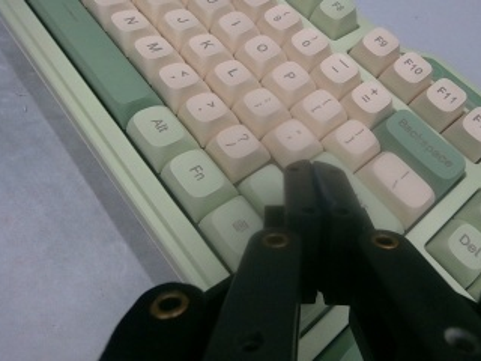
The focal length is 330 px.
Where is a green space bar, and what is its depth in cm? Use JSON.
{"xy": [121, 87], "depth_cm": 12.1}
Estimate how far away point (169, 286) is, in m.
0.063
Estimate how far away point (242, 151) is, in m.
0.114
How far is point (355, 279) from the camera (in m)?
0.075
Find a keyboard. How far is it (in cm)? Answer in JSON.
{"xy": [212, 91], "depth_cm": 13.3}
